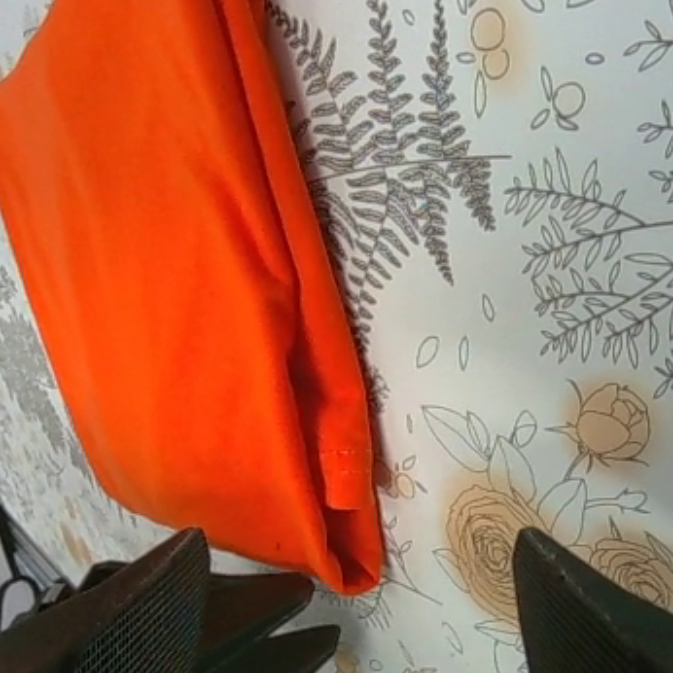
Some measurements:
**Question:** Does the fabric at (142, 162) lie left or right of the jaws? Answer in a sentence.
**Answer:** The answer is left.

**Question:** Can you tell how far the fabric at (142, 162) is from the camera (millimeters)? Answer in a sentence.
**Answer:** The fabric at (142, 162) sits about 240 millimetres away.

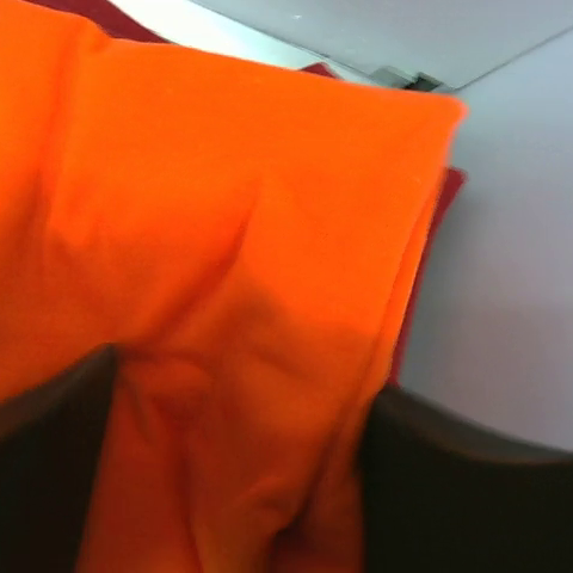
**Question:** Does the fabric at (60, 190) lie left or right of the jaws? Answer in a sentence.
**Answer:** The answer is left.

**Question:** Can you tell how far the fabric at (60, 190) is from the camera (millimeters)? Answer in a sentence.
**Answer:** The fabric at (60, 190) sits about 138 millimetres away.

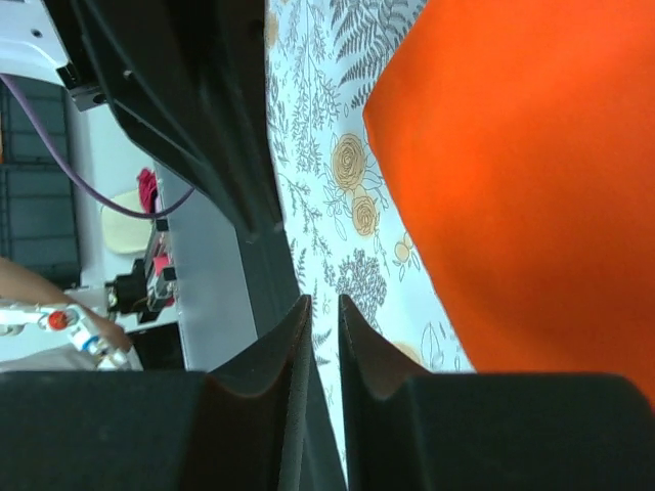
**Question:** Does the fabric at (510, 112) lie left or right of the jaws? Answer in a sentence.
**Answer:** The answer is right.

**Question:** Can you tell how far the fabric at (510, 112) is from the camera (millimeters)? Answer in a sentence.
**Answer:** The fabric at (510, 112) sits about 146 millimetres away.

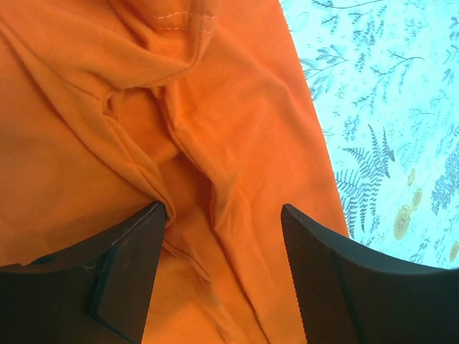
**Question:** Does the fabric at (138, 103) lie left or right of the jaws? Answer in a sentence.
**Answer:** The answer is left.

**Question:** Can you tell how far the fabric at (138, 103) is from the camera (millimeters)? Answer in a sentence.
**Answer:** The fabric at (138, 103) sits about 141 millimetres away.

